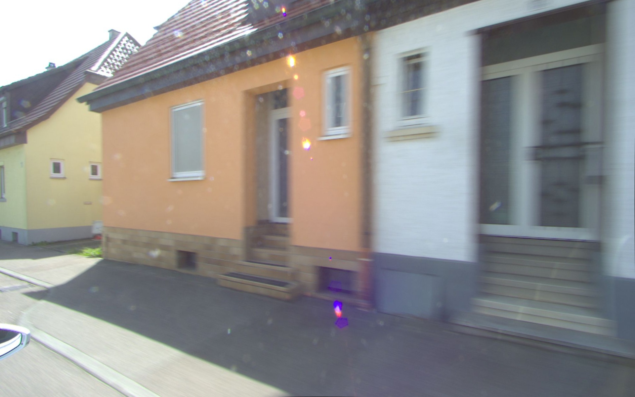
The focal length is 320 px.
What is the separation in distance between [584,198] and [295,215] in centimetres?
359

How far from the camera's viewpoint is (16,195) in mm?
12059

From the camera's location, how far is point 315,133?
4708mm

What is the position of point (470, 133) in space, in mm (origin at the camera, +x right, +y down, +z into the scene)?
(1719, -766, 3656)

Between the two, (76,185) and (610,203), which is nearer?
(610,203)

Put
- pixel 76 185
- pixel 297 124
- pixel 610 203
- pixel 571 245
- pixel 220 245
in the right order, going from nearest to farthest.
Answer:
pixel 610 203, pixel 571 245, pixel 297 124, pixel 220 245, pixel 76 185

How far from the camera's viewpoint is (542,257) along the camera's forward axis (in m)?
3.89

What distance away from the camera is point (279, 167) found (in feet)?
20.5

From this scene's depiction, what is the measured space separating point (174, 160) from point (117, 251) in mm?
2966

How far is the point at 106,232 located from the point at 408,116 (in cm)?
780

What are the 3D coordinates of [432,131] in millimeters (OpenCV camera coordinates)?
(1349, -831, 3819)

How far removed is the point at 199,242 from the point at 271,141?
2292 millimetres

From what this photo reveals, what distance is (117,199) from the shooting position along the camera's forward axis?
311 inches

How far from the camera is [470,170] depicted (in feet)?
12.0

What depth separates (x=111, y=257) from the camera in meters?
8.00

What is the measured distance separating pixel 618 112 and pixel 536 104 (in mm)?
1041

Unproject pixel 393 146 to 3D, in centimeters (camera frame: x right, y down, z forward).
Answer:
(97, -71, 415)

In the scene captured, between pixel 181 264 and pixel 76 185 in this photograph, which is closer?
pixel 181 264

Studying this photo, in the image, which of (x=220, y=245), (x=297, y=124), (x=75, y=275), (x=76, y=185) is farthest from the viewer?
(x=76, y=185)

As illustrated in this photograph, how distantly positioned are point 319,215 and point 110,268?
5.12 metres

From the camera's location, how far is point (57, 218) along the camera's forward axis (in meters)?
12.1

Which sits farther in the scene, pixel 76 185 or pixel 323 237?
pixel 76 185

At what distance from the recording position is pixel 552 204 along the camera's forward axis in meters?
3.86
